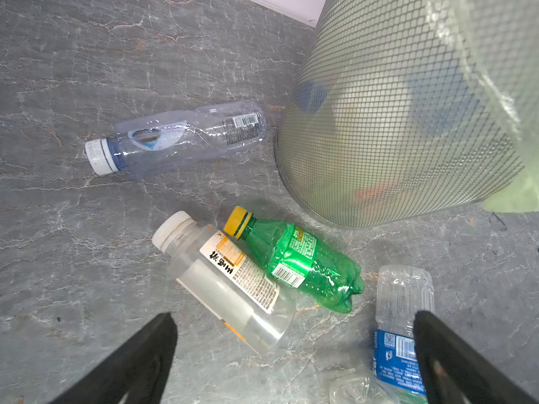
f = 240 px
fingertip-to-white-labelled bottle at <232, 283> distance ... 13.6 cm
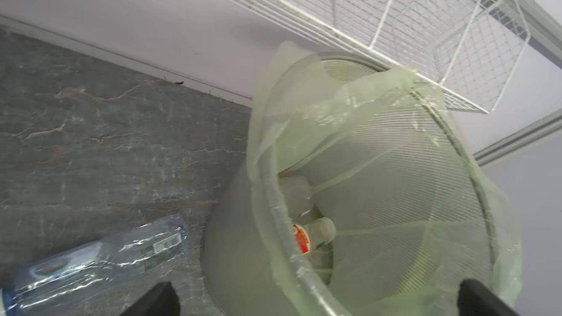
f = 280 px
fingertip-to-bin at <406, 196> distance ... 31.1 cm
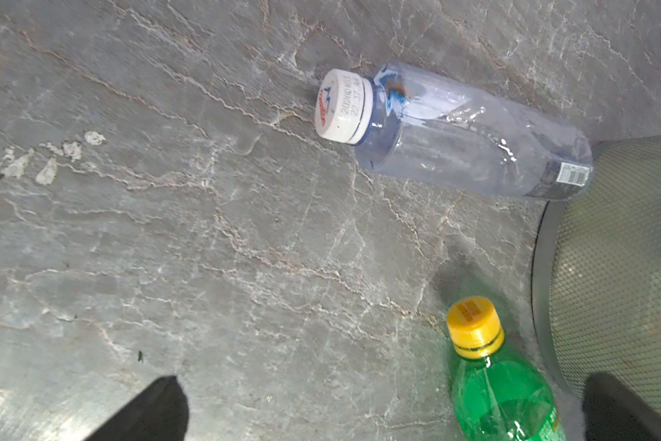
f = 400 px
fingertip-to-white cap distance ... 12.1 cm
